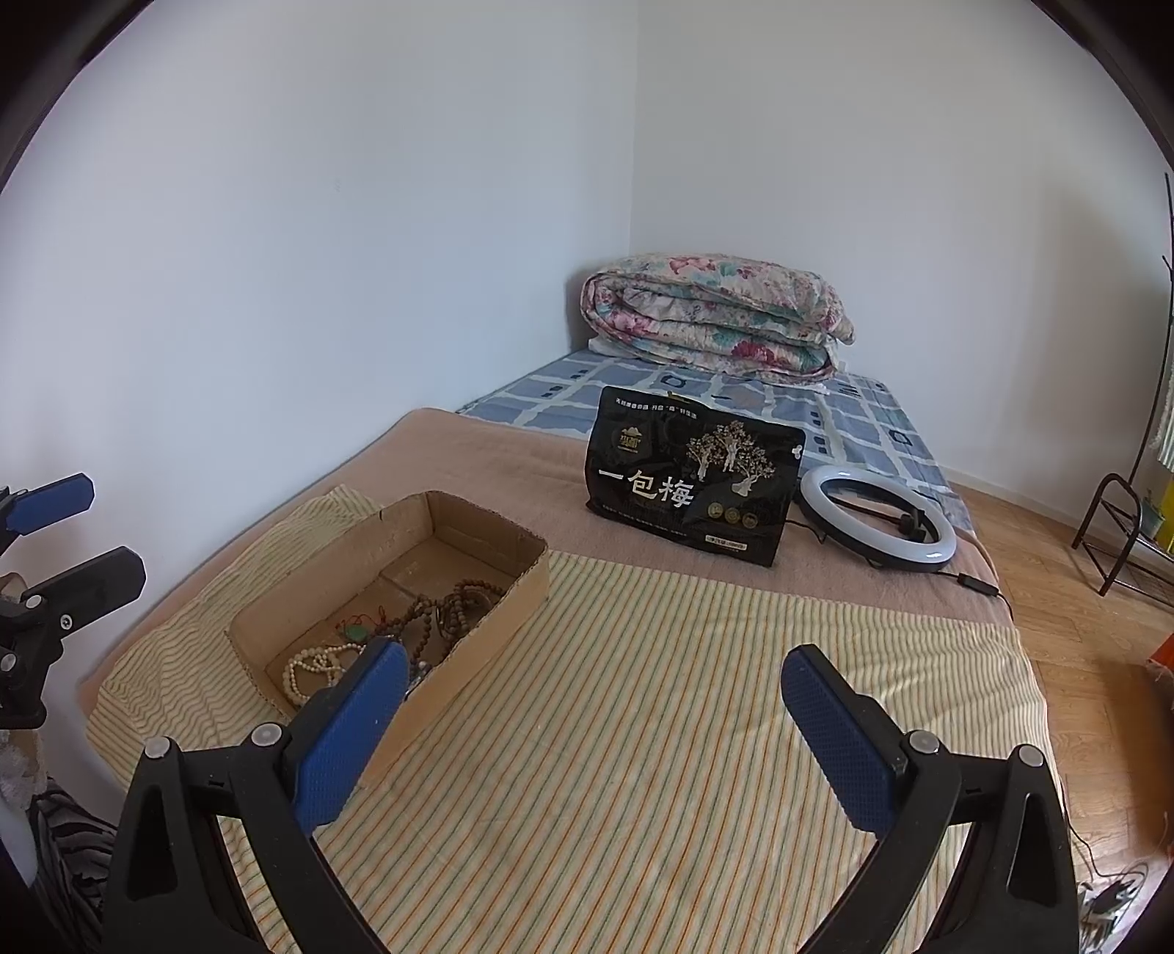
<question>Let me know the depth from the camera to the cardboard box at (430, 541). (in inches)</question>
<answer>18 inches from the camera.</answer>
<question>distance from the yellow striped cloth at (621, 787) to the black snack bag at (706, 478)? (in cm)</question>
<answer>It comes to 32 centimetres.</answer>
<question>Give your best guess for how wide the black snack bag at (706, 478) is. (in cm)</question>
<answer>Somewhere near 15 centimetres.</answer>
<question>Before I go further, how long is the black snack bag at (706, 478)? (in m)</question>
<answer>Somewhere around 0.23 metres.</answer>
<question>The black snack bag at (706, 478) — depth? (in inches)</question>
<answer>Roughly 19 inches.</answer>
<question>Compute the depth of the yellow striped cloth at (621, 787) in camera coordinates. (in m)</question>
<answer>Somewhere near 0.26 metres.</answer>
